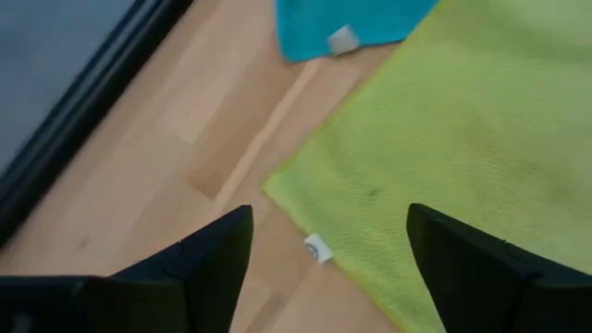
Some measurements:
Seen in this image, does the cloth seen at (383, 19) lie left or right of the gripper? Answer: right
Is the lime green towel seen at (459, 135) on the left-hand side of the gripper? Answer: no
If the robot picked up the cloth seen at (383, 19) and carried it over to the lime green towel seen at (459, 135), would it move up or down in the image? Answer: down
